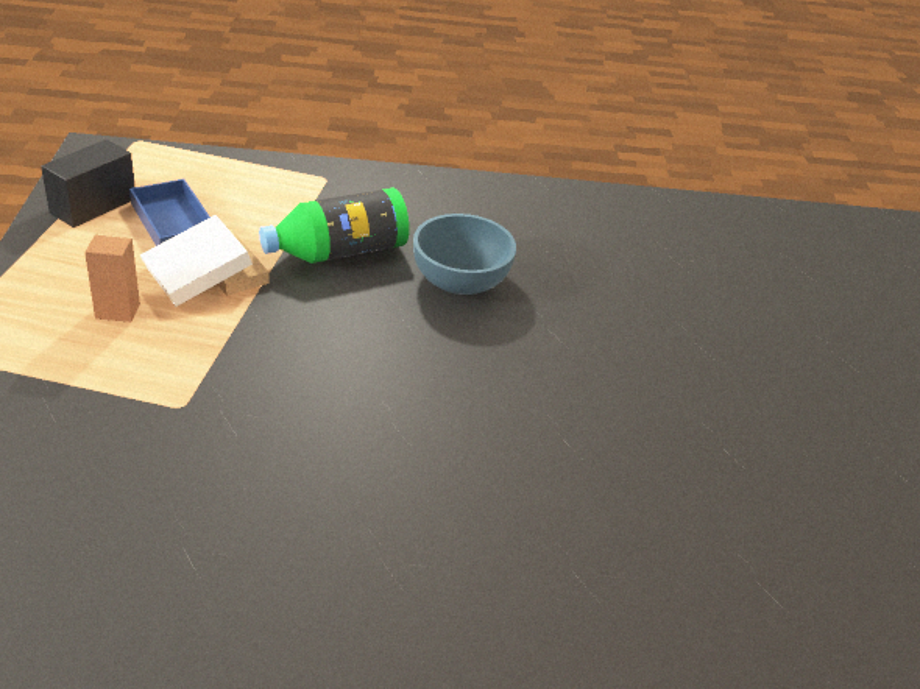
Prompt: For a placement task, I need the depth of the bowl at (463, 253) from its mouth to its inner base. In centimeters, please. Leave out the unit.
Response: 4.9

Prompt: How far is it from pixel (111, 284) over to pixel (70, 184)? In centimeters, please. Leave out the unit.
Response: 18.2

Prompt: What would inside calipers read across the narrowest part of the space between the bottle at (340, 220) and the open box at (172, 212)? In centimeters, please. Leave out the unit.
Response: 5.8

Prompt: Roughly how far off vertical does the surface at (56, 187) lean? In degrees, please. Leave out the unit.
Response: 0

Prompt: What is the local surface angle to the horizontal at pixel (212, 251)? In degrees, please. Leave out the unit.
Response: 17

